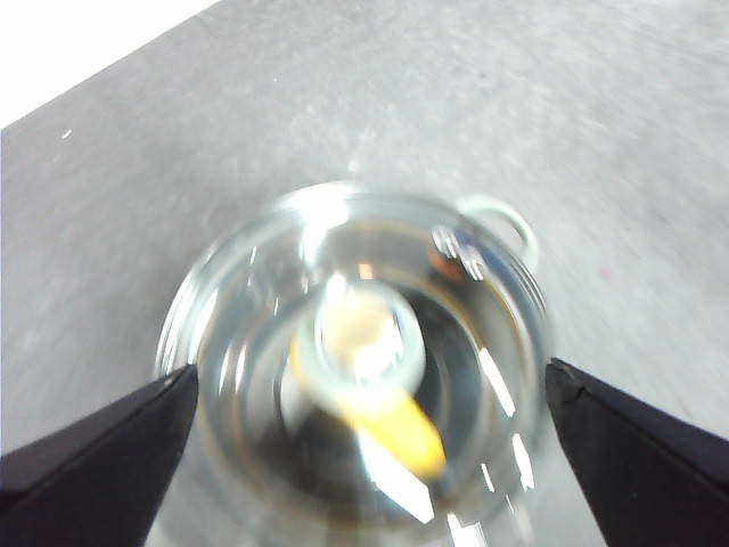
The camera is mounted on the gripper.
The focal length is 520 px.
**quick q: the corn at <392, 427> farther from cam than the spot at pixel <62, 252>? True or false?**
False.

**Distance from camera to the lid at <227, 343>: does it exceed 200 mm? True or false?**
True.

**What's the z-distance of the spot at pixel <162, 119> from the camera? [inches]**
Depth: 21.9 in.

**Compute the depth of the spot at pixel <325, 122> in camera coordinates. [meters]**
It's roughly 0.553 m from the lens.

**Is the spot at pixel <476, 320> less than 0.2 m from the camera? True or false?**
False.

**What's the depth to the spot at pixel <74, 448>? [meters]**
Close to 0.088 m.

